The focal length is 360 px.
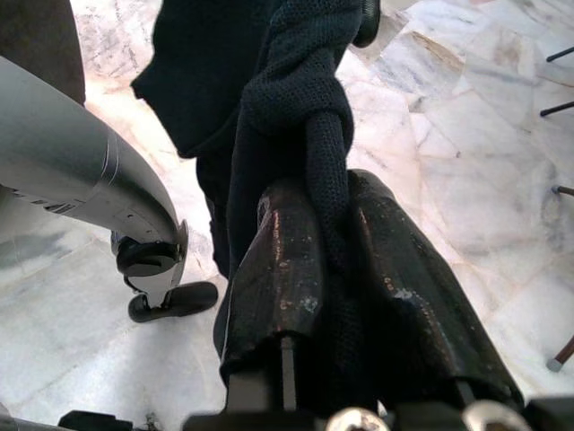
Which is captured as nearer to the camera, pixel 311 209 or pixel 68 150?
pixel 311 209

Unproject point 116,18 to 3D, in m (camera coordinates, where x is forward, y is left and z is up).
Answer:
(1.105, 0.513, 0.593)

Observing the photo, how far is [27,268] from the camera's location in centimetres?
72.5

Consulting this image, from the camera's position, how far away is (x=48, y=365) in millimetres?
655

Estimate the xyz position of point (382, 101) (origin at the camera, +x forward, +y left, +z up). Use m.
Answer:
(1.164, -0.314, 0.359)

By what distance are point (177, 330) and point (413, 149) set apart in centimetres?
81.9

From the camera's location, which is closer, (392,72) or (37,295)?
(37,295)

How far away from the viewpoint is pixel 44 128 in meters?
0.258

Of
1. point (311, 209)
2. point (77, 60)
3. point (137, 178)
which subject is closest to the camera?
point (311, 209)

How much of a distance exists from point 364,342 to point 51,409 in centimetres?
76.4

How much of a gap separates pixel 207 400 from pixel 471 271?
699 millimetres

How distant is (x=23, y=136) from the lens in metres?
0.245

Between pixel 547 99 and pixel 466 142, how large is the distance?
19.00 inches

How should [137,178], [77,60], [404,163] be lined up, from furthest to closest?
[404,163] > [77,60] > [137,178]

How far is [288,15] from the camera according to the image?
82mm

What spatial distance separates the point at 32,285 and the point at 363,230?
0.834m

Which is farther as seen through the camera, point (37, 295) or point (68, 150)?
point (37, 295)

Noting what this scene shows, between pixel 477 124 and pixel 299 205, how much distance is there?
1.326 meters

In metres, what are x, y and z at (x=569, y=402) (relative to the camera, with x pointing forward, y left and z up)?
(0.064, -0.050, -0.033)

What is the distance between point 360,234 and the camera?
0.065 m

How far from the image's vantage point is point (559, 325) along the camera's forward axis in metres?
0.900

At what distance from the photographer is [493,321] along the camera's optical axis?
0.873m

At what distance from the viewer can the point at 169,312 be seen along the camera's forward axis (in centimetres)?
71.6
